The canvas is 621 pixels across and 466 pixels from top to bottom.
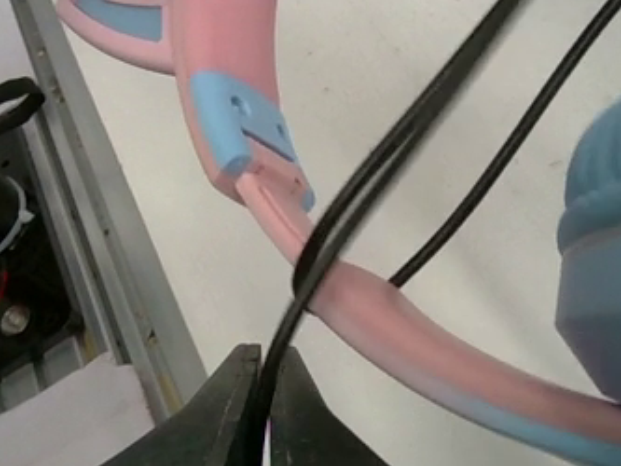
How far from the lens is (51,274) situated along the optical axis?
432mm

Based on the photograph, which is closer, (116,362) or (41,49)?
(116,362)

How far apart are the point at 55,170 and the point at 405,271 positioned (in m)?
0.26

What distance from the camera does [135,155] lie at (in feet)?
1.53

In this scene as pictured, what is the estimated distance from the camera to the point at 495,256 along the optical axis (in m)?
0.35

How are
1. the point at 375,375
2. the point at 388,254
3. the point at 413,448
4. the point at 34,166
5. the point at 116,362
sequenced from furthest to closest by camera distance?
the point at 34,166
the point at 116,362
the point at 388,254
the point at 375,375
the point at 413,448

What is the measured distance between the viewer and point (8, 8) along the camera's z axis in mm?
600

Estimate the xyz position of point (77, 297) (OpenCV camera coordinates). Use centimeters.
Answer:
(-13.7, 3.8, 42.5)

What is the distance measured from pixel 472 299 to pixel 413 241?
4.5cm

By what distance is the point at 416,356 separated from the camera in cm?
9.9

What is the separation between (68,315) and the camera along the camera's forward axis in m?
0.41

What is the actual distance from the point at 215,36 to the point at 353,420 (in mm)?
227

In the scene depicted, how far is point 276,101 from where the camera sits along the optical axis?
153 millimetres

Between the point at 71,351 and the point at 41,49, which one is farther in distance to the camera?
the point at 41,49

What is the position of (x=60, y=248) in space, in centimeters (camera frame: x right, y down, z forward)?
(-15.5, 1.0, 44.8)

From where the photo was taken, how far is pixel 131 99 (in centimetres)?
49.4

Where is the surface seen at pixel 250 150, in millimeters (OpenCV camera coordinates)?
(-11, -15, 134)

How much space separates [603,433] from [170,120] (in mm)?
416

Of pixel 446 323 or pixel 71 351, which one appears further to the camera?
pixel 71 351

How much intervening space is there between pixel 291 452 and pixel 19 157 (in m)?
0.46

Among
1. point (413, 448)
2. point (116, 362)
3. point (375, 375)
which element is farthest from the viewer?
point (116, 362)

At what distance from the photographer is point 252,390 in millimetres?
117
